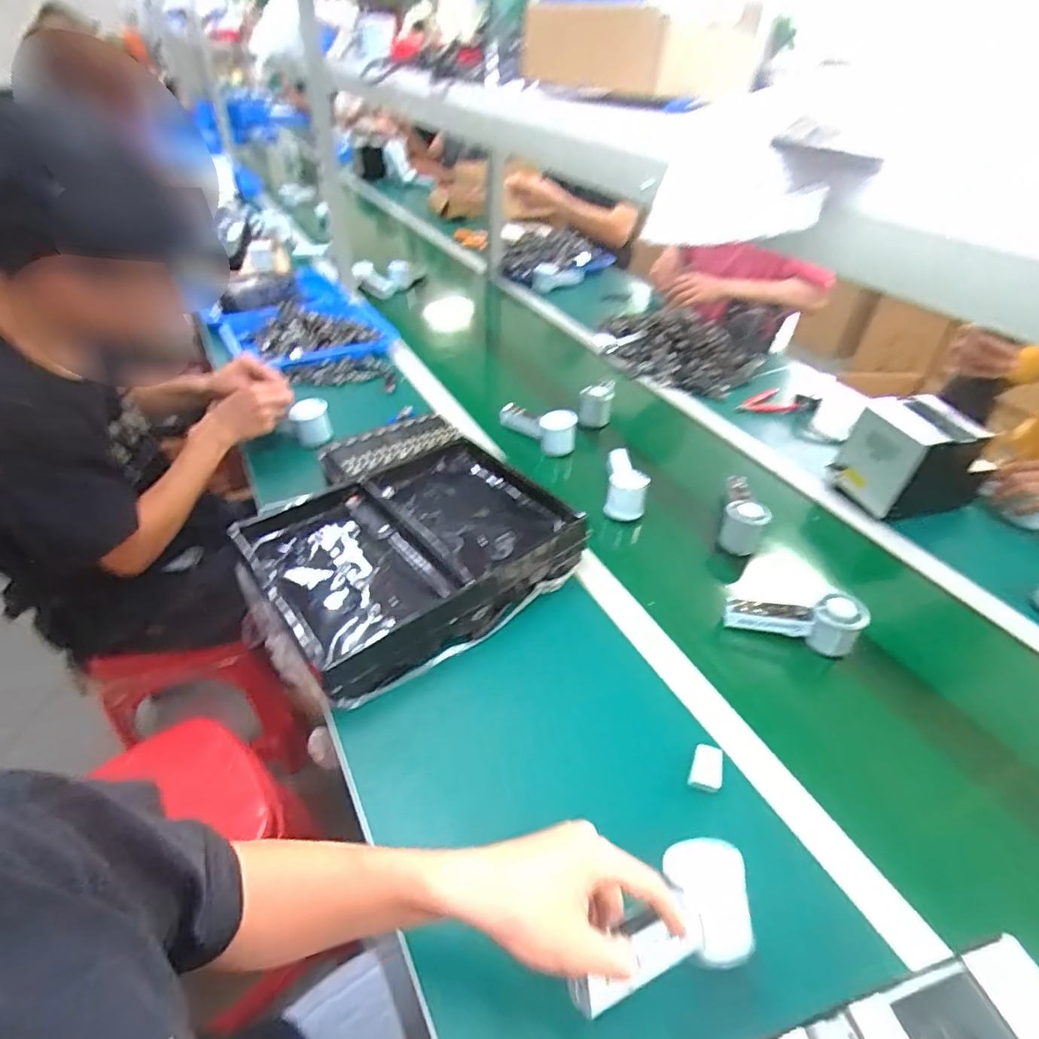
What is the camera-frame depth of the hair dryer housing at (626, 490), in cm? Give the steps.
Opposite edges: (625, 449), (620, 522)
Actual size across the view ~ 11.8 cm
Size in the image = sqrt((625 - 620)**2 + (522 - 449)**2) = 73 px
Focal length ~ 560 px
Distance from the camera = focal length * actual size / size in the image = 560 * 11.8 / 73 = 90.5 cm
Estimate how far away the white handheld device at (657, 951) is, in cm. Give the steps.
Opposite edges: (567, 984), (750, 915)
Actual size across the view ~ 13.4 cm
Size in the image = sqrt((750 - 567)**2 + (984 - 915)**2) = 196 px
Distance from the camera = focal length * actual size / size in the image = 560 * 13.4 / 196 = 38.3 cm
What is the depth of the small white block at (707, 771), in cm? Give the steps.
Opposite edges: (706, 744), (706, 792)
Actual size across the view ~ 4.8 cm
Size in the image = 792 - 744 = 48 px
Distance from the camera = focal length * actual size / size in the image = 560 * 4.8 / 48 = 56.0 cm
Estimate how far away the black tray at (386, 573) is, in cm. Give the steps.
Opposite edges: (264, 645), (585, 519)
Actual size across the view ~ 45.6 cm
Size in the image = sqrt((585 - 264)**2 + (645 - 519)**2) = 345 px
Distance from the camera = focal length * actual size / size in the image = 560 * 45.6 / 345 = 74.0 cm
